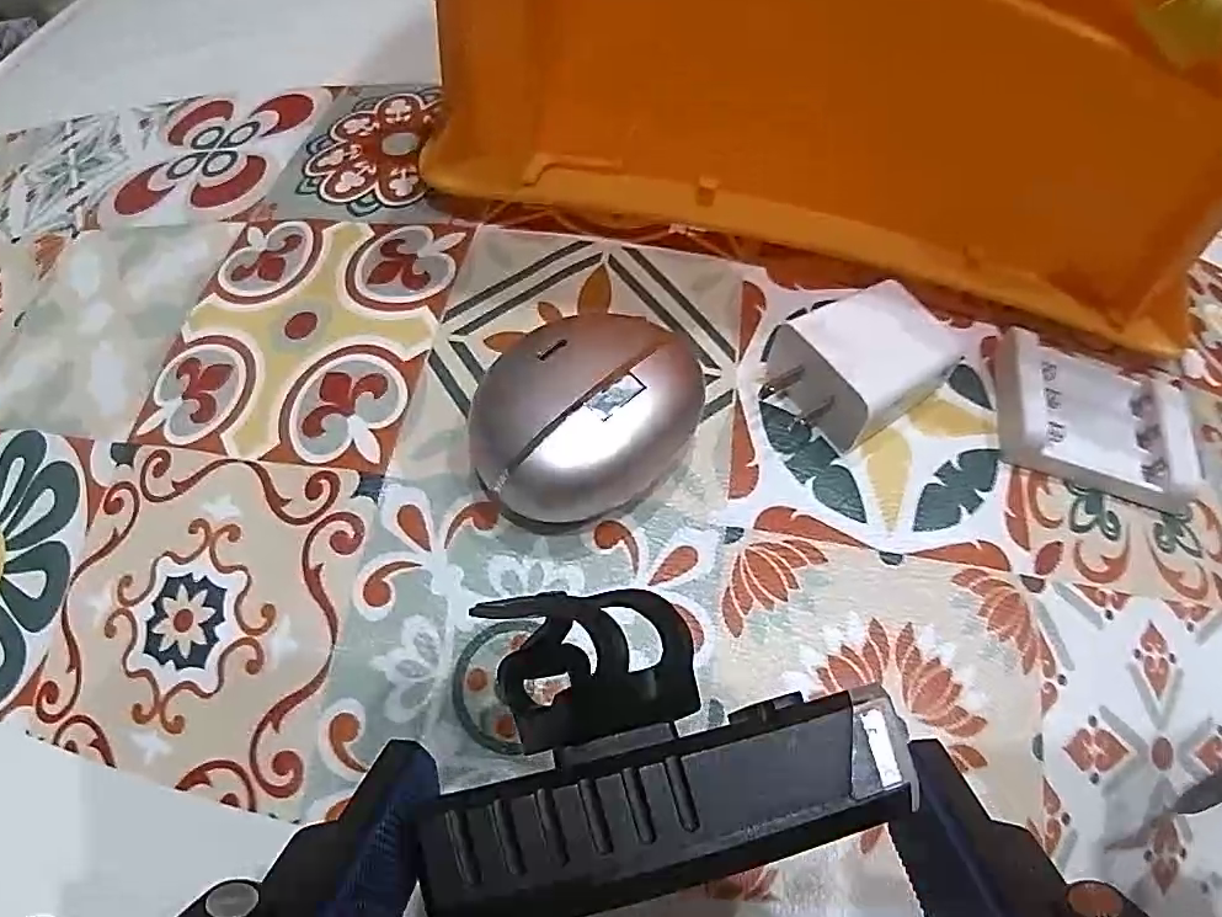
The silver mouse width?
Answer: Approximately 6.0 cm.
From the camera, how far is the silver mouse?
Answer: Approximately 17.2 cm.
